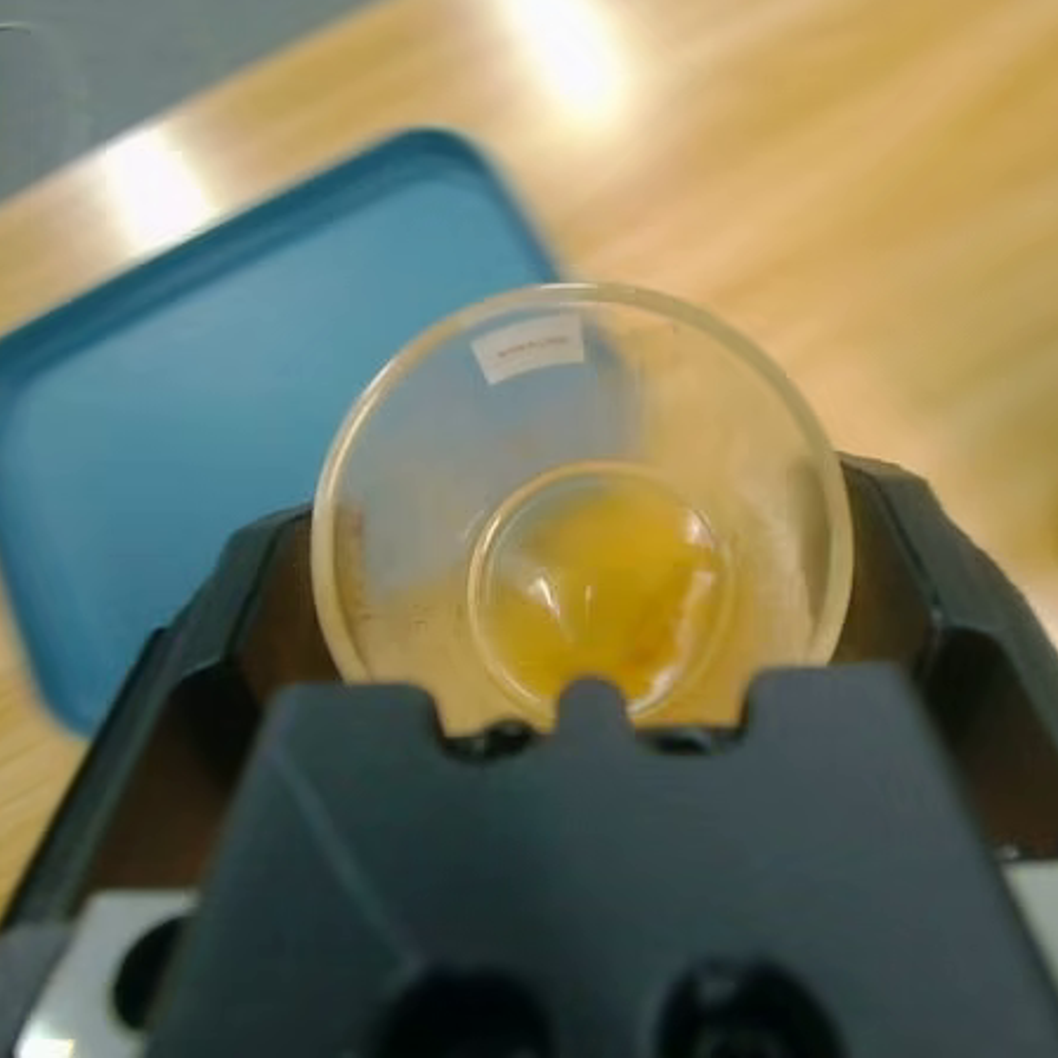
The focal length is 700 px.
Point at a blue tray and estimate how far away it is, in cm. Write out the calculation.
Position in the image: (168, 407)
Opposite edges: (3, 576), (455, 136)
Size in the image = sqrt((455 - 3)^2 + (576 - 136)^2) = 631 px
True size: about 23.7 cm
Distance from the camera = focal length * true size / size in the image = 700 * 23.7 / 631 = 26.3 cm
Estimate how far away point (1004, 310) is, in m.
0.251
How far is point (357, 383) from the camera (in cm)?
26.2
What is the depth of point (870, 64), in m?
0.275
